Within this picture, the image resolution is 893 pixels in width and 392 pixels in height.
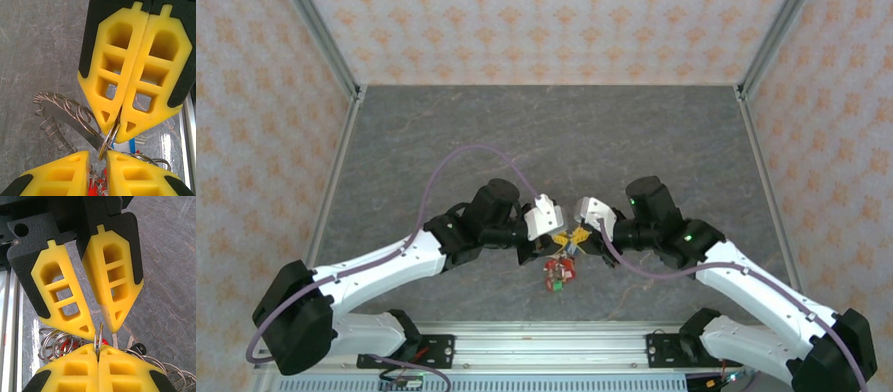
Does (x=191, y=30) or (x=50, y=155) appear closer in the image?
(x=191, y=30)

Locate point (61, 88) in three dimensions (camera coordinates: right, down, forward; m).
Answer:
(-0.074, -0.020, 0.324)

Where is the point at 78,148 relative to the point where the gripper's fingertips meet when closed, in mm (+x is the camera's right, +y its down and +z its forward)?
(-32, 47, 165)

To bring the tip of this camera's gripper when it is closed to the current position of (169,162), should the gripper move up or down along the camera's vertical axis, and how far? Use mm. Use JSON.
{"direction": "down", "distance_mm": 64}

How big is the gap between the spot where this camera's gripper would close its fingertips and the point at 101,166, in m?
0.166

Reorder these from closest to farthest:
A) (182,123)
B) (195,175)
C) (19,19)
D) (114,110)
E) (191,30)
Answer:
(191,30) → (114,110) → (195,175) → (182,123) → (19,19)

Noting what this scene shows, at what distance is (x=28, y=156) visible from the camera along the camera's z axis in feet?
0.824

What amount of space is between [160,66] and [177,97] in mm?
16

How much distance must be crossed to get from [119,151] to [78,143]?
6.7cm

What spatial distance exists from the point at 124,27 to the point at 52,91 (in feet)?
0.872

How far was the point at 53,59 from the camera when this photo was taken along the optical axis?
37.0 cm

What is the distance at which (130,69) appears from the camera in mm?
77

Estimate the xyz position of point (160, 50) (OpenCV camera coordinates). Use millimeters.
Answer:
(31, -24, 80)

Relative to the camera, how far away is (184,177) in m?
0.236

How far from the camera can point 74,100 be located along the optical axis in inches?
12.13

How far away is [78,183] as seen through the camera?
0.060 m

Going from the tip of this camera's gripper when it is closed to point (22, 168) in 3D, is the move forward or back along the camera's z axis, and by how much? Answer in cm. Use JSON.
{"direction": "forward", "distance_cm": 14.7}

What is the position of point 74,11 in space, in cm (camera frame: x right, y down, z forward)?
(-6.9, -25.8, 47.8)

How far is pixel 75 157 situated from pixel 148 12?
76mm

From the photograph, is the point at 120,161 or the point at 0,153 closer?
the point at 120,161

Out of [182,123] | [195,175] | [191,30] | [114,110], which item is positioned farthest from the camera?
[182,123]

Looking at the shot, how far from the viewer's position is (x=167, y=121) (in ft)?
0.934

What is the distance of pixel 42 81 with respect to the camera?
33.3cm

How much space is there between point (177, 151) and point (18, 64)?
0.363 m

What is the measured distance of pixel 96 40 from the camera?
0.078m

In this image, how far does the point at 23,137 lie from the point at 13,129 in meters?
0.027

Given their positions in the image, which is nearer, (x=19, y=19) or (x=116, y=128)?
(x=116, y=128)
